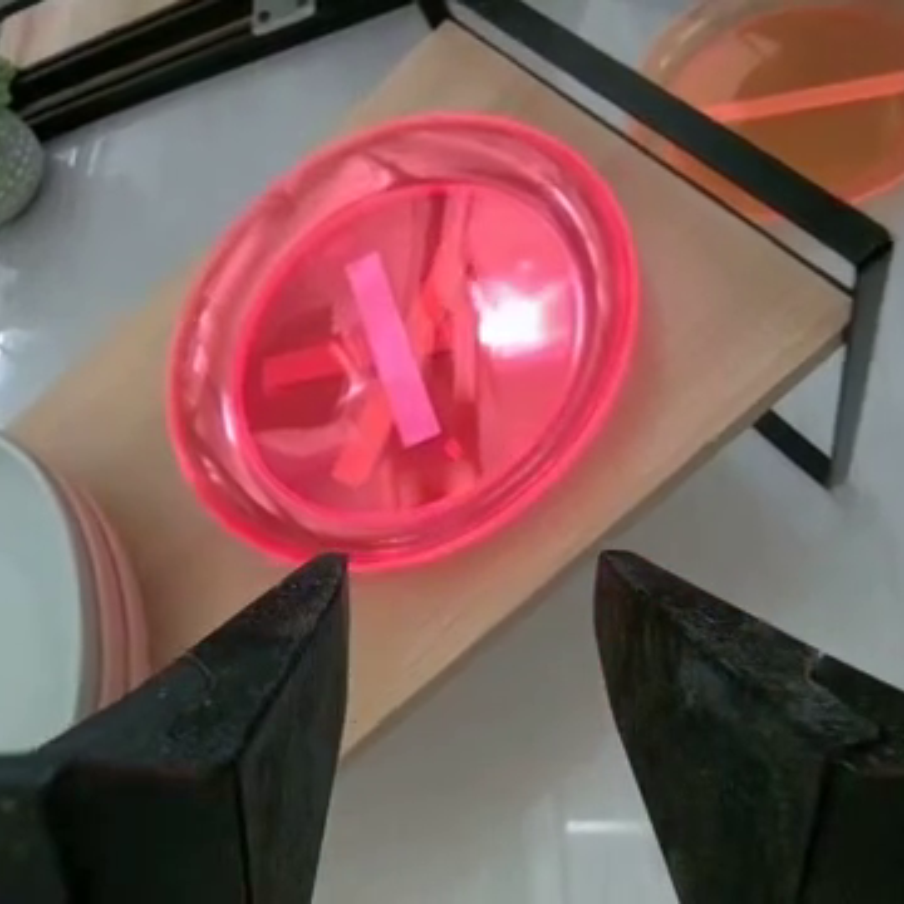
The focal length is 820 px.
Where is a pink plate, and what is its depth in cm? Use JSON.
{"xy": [405, 340], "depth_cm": 26.5}
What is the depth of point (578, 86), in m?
0.240
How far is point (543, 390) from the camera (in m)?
0.238
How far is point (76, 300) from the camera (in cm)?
57.5
